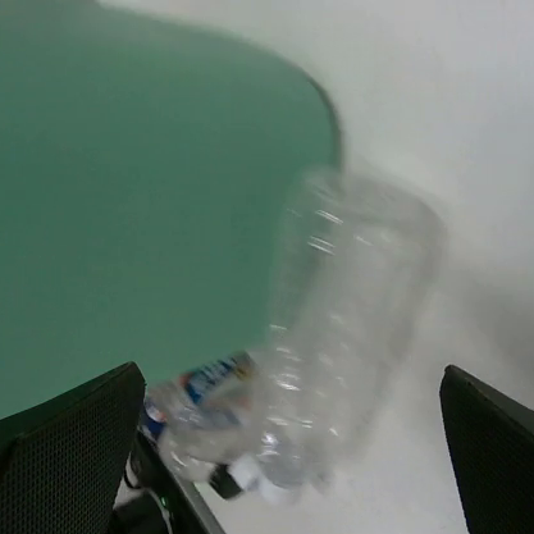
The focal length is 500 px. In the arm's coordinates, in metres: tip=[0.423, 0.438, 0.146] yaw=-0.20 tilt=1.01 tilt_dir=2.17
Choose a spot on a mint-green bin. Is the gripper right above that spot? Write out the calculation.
Mint-green bin: at (103, 159)
Going straight down, the gripper lands at: (513, 304)
Offset right in the picture ≈ -0.090 m
Offset up in the picture ≈ 0.062 m
Picture right, in the arm's axes = (cos(yaw), sin(yaw)) = (cos(-0.20), sin(-0.20)) = (0.980, -0.199)
Picture up, in the arm's axes = (-sin(yaw), cos(yaw)) = (0.199, 0.980)
Move = offset right × picture right + offset up × picture up = -0.090 × (0.980, -0.199) + 0.062 × (0.199, 0.980) = (-0.076, 0.079) m
New position = tip + move = (0.423, 0.438) + (-0.076, 0.079) = (0.347, 0.517) m
Distance to move = √((-0.076)² + 0.079²) = 0.110 m
Lined up (within 0.02 m)? 0.110 ≥ 0.02, so no
